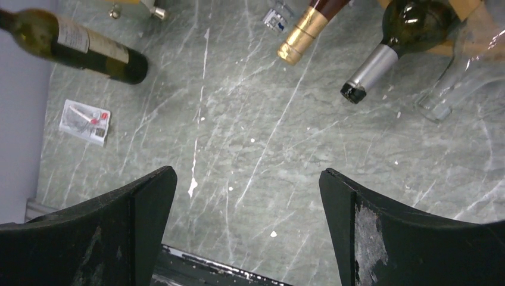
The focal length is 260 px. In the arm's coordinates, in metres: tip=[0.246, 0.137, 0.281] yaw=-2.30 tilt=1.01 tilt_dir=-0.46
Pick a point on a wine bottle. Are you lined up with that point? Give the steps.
Wine bottle: pixel (297, 44)
Going straight down, the gripper lands at: (323, 168)
Gap right in the image ≈ -0.004 m
Gap up in the image ≈ 0.139 m
Image right, in the arm's axes = (cos(yaw), sin(yaw)) = (cos(-2.30), sin(-2.30)) = (-0.666, -0.746)
Image up, in the arm's axes = (-sin(yaw), cos(yaw)) = (0.746, -0.666)
Move = gap right × image right + gap up × image up = -0.004 × (-0.666, -0.746) + 0.139 × (0.746, -0.666) = (0.106, -0.090) m
Goal = tip + move = (0.246, 0.137) + (0.106, -0.090) = (0.352, 0.047) m
Length of the move = √(0.106² + (-0.090)²) = 0.139 m
Lined up (within 0.02 m)? 0.139 ≥ 0.02, so no
